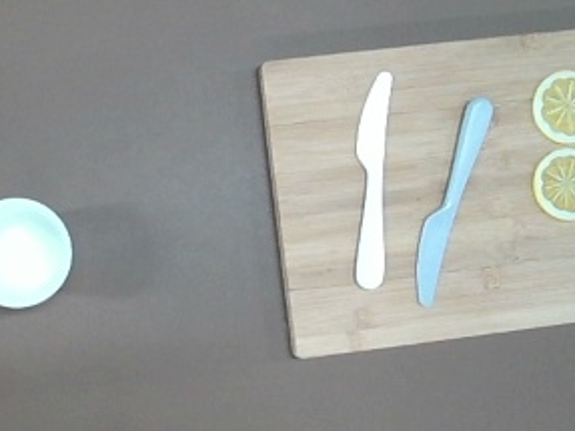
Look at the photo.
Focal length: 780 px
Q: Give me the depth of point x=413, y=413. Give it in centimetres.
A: 64.5
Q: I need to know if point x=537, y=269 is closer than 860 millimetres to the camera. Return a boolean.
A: True
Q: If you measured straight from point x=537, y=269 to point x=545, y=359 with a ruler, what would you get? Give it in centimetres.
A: 7.8
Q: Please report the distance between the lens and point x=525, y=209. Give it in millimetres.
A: 656
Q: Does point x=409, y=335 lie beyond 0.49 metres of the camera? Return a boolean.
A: True
